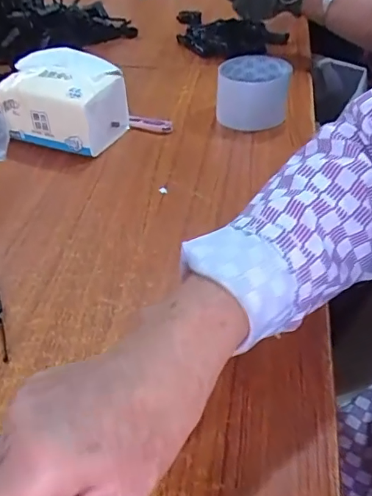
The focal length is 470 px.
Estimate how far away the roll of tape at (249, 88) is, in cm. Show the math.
Edge pixels: (253, 54), (253, 131)
Actual size ≈ 9.6 cm
Apparent size = 131 - 54 = 77 px
Distance from the camera = focal length * actual size / apparent size = 470 * 9.6 / 77 = 58.6 cm
